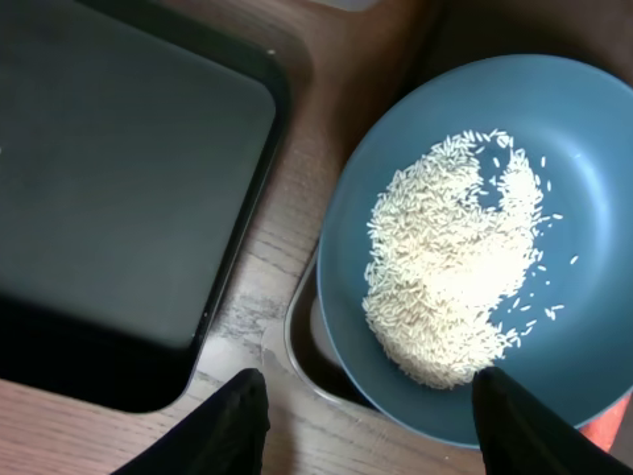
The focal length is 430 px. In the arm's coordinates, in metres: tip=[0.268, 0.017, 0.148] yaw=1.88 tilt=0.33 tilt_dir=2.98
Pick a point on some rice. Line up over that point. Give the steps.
Rice: pixel (454, 252)
Going straight down, the gripper lands at: (331, 267)
Gap right in the picture: about 0.073 m
Gap up in the picture: about 0.001 m
Picture right, in the arm's axes = (cos(yaw), sin(yaw)) = (cos(1.88), sin(1.88)) = (-0.304, 0.953)
Picture up, in the arm's axes = (-sin(yaw), cos(yaw)) = (-0.953, -0.304)
Move = gap right * picture right + gap up * picture up = 0.073 * (-0.304, 0.953) + 0.001 * (-0.953, -0.304) = (-0.023, 0.069) m
Target = tip + move = (0.268, 0.017) + (-0.023, 0.069) = (0.245, 0.086) m
Distance to move = sqrt((-0.023)^2 + 0.069^2) = 0.073 m
Already lined up (within 0.02 m)? 0.073 >= 0.02, so no
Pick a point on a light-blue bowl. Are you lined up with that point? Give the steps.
Light-blue bowl: pixel (576, 118)
Going straight down, the gripper lands at: (331, 267)
Gap right in the picture: about 0.132 m
Gap up in the picture: about 0.077 m
Picture right, in the arm's axes = (cos(yaw), sin(yaw)) = (cos(1.88), sin(1.88)) = (-0.304, 0.953)
Picture up, in the arm's axes = (-sin(yaw), cos(yaw)) = (-0.953, -0.304)
Move = gap right * picture right + gap up * picture up = 0.132 * (-0.304, 0.953) + 0.077 * (-0.953, -0.304) = (-0.114, 0.102) m
Target = tip + move = (0.268, 0.017) + (-0.114, 0.102) = (0.154, 0.119) m
Distance to move = sqrt((-0.114)^2 + 0.102^2) = 0.153 m
Lined up (within 0.02 m)? 0.153 >= 0.02, so no
